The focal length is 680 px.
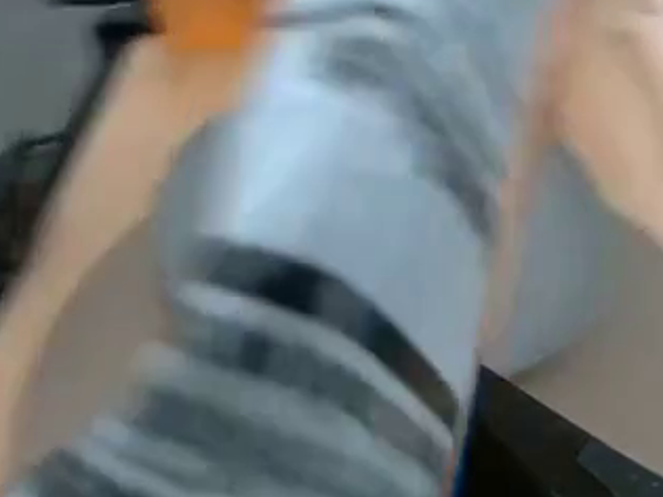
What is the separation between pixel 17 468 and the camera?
0.303m

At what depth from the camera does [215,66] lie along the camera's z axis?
53.6 cm

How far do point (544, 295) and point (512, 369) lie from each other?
5.4cm

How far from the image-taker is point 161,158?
0.459 meters

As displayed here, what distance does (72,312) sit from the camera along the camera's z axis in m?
0.368

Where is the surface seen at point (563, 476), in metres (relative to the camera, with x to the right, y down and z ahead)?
(0.022, 0.022, 0.066)

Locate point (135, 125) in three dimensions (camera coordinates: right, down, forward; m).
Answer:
(-0.138, -0.087, 0.485)

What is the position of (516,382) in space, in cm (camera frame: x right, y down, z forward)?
(9.2, 6.6, 33.7)

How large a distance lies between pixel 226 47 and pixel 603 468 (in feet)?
1.724

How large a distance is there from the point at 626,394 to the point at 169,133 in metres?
0.333

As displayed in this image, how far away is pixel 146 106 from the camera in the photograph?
501mm

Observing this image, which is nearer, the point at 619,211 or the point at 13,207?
the point at 13,207

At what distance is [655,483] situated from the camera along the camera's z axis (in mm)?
65

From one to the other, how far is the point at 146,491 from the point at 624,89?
0.538 meters

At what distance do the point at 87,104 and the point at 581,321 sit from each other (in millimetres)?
371

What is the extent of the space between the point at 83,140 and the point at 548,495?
0.462 meters

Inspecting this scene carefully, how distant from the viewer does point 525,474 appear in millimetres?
70

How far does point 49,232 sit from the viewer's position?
1.349 ft

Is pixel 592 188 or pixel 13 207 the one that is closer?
pixel 13 207

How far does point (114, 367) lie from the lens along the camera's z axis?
0.342 metres
